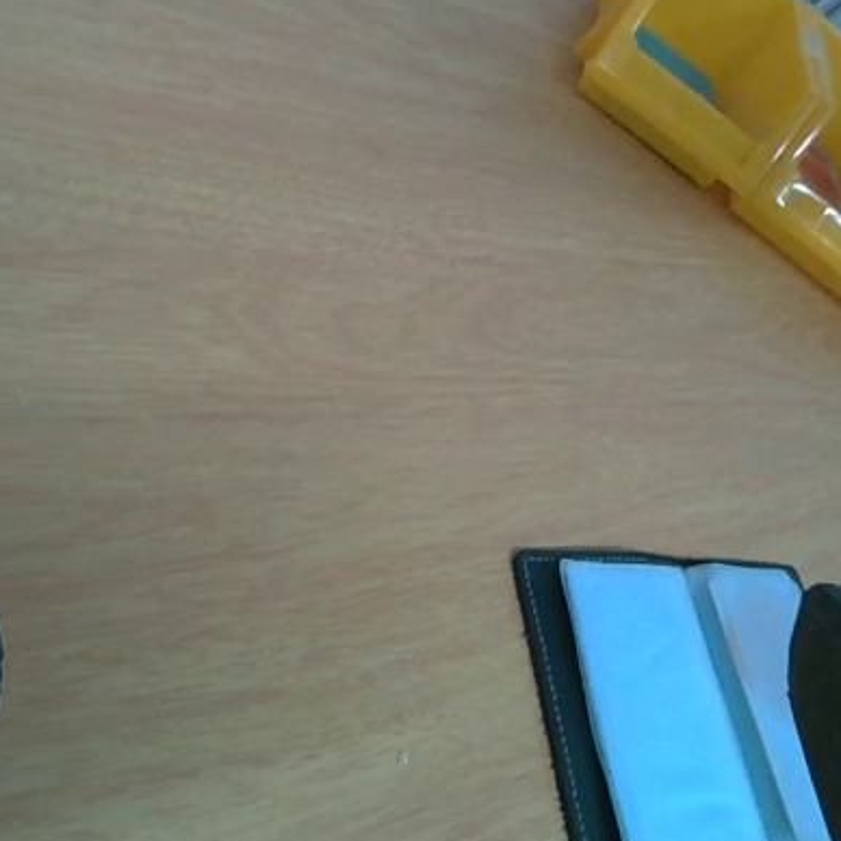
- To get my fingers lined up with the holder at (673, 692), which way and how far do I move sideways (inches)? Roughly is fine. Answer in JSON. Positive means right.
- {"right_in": 4}
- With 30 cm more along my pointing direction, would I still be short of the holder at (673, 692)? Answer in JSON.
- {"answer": false}
